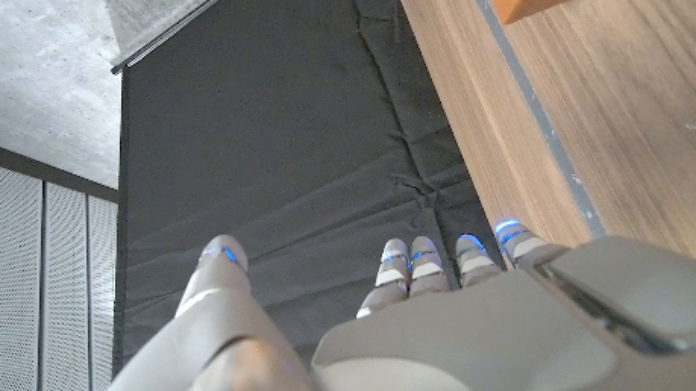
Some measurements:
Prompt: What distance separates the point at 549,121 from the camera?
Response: Roughly 24.6 centimetres.

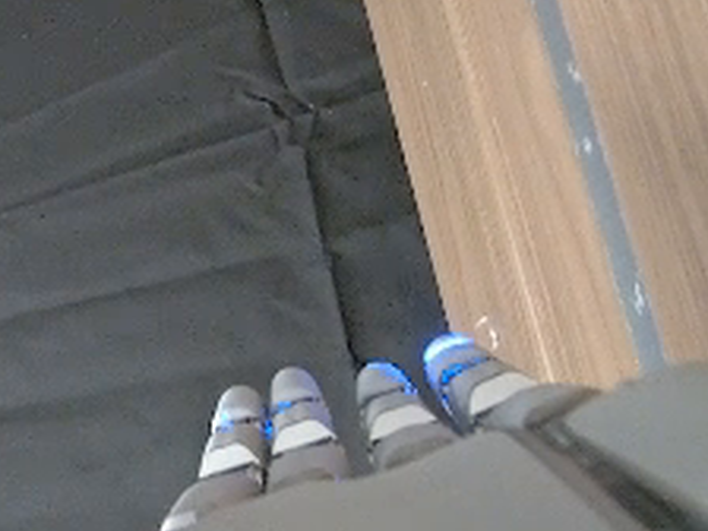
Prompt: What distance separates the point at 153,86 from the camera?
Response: Roughly 64.4 centimetres.

